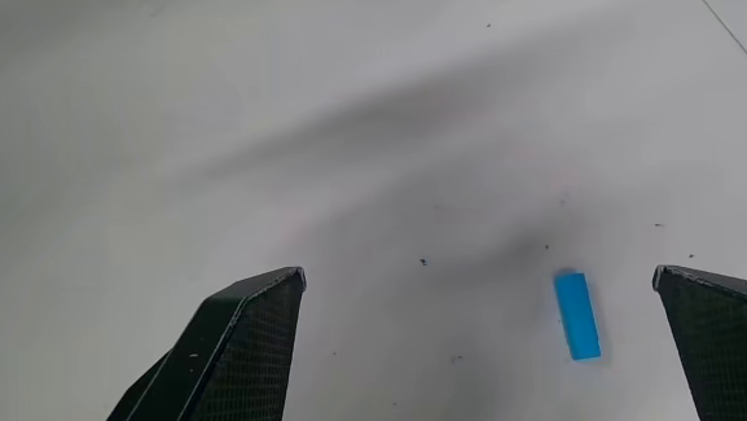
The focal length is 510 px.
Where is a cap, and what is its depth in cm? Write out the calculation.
Location: (578, 314)
Edge pixels: (567, 273), (586, 358)
Apparent span = sqrt((586 - 567)^2 + (358 - 273)^2) = 87 px
Actual span: about 3.4 cm
Distance from the camera = focal length * actual span / apparent span = 510 * 3.4 / 87 = 19.9 cm
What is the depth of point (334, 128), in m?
0.212
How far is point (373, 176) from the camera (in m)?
0.207
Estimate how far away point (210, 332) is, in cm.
7.0
